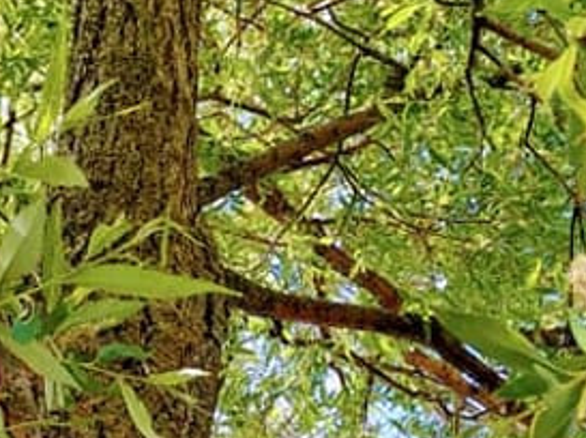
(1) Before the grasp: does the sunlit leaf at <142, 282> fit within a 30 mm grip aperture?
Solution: yes
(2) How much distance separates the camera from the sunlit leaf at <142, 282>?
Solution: roughly 74.1 cm
